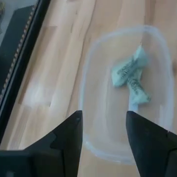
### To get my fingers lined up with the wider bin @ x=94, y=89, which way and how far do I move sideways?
About 0.005 metres left.

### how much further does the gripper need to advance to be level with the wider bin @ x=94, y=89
Approx. 0.127 metres.

